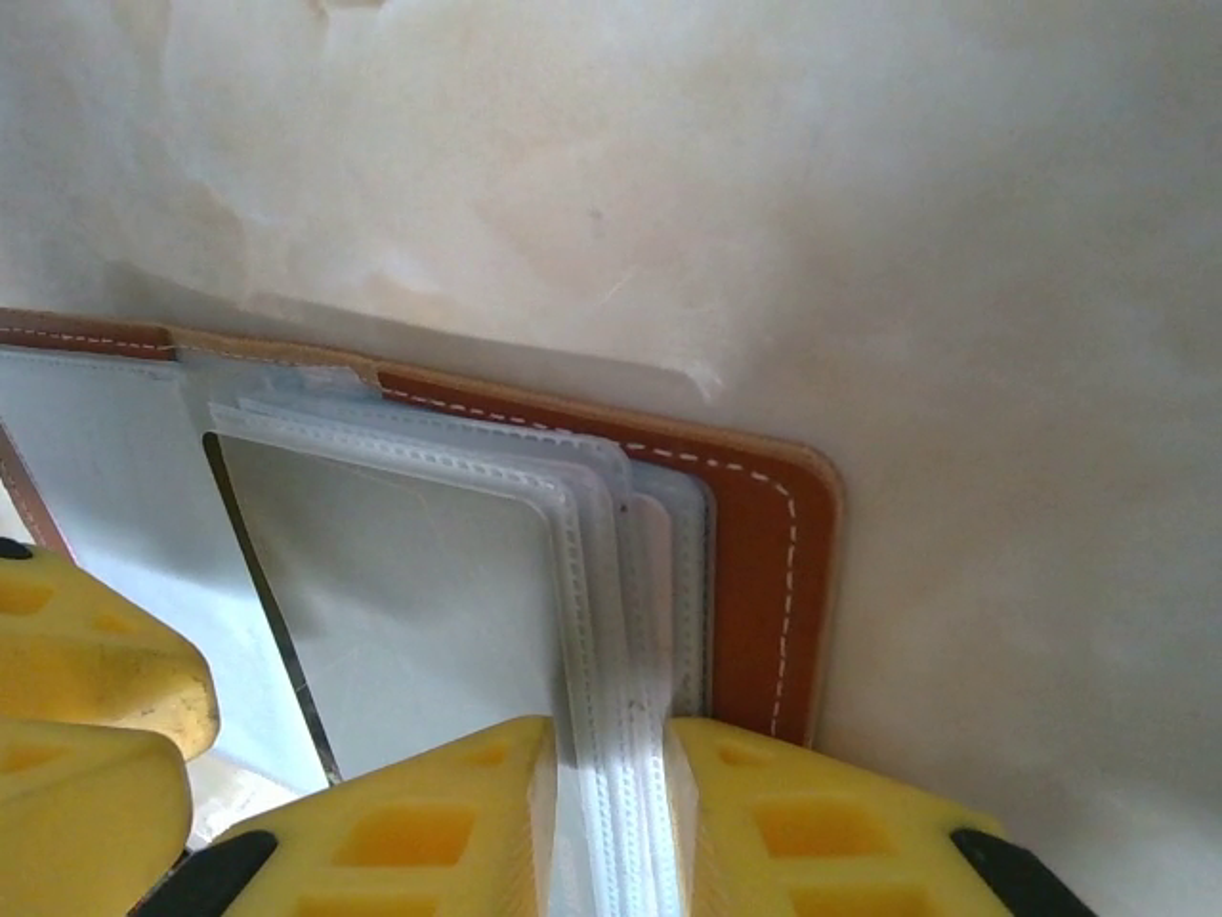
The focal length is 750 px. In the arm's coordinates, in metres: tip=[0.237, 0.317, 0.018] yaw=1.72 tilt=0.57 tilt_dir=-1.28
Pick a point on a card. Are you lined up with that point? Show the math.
Card: at (411, 595)
Where the gripper would land: (617, 748)
Error right in the picture ≈ -0.032 m
Error up in the picture ≈ 0.012 m
Picture right, in the arm's axes = (cos(yaw), sin(yaw)) = (cos(1.72), sin(1.72)) = (-0.149, 0.989)
Picture up, in the arm's axes = (-sin(yaw), cos(yaw)) = (-0.989, -0.149)
Move = error right × picture right + error up × picture up = -0.032 × (-0.149, 0.989) + 0.012 × (-0.989, -0.149) = (-0.007, -0.033) m
Target = tip + move = (0.237, 0.317) + (-0.007, -0.033) = (0.230, 0.284) m
Distance to move = √((-0.007)² + (-0.033)²) = 0.034 m
Lined up (within 0.02 m)? 0.034 ≥ 0.02, so no
